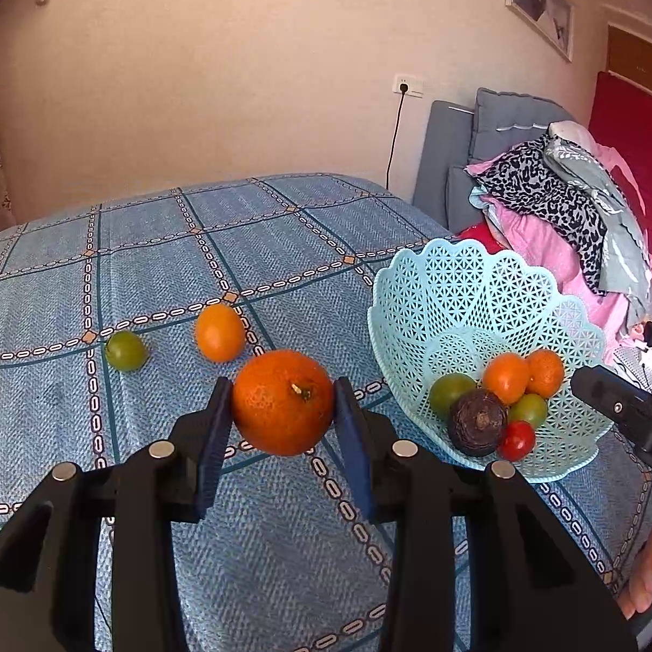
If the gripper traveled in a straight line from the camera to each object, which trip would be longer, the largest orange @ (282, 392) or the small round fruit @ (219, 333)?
The small round fruit.
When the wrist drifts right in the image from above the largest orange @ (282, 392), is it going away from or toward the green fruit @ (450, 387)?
Toward.
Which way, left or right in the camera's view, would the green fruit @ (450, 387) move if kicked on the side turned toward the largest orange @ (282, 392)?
Right.
